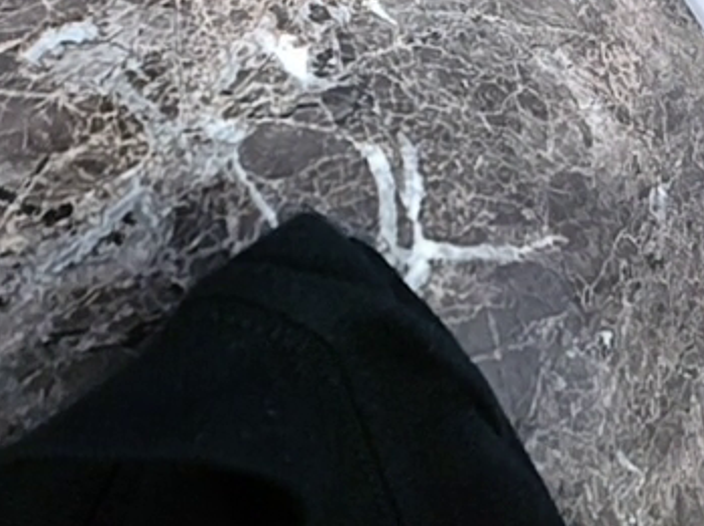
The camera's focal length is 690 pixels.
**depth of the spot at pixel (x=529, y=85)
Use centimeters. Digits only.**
17.6

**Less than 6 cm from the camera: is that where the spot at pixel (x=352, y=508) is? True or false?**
false

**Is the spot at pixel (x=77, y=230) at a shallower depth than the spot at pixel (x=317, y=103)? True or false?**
true

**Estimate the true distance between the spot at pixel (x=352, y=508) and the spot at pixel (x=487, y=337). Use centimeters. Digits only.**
5.2

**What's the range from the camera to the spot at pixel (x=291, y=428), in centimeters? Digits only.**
10.7

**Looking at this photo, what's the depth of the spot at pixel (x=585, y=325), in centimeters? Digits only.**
16.1

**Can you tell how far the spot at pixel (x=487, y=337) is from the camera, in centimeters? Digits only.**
14.3

